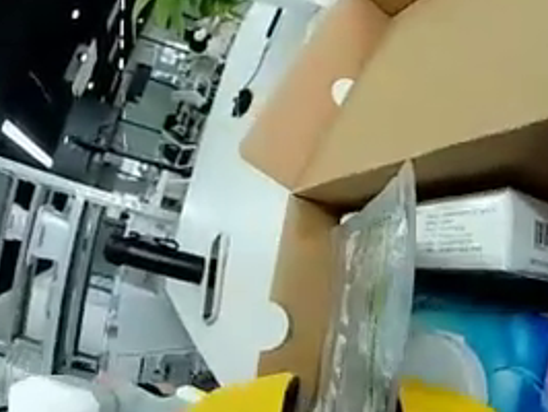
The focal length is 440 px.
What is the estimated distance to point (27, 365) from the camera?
207.9cm

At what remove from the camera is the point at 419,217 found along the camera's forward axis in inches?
6.55

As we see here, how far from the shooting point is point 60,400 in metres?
0.186

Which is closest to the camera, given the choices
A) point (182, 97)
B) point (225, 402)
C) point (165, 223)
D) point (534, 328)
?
point (225, 402)

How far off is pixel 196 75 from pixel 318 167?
5.794 m

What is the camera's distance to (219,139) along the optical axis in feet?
4.094

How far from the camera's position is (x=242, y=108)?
38.19 inches

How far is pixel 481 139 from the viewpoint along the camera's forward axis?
0.368 ft

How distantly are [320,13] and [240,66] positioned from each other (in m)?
0.714

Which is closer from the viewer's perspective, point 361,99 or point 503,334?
point 503,334

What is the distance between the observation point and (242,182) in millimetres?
807

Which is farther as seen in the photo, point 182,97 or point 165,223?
point 182,97

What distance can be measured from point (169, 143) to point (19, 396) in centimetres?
559.8

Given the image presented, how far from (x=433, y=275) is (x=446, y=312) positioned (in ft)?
0.058

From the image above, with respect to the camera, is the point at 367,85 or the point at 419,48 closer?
the point at 419,48

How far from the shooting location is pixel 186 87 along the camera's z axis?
225.08 inches

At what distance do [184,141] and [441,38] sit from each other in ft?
18.255

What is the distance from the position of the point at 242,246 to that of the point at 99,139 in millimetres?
2097

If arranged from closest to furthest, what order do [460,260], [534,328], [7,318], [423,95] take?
[534,328], [460,260], [423,95], [7,318]

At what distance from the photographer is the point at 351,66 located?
10.59 inches

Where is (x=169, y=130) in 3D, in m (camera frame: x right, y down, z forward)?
(-1.403, -0.991, 5.657)

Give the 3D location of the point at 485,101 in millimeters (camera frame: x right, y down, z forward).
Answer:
(64, -32, 120)

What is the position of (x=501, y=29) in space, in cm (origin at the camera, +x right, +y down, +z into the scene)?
(8.3, -6.5, 13.5)
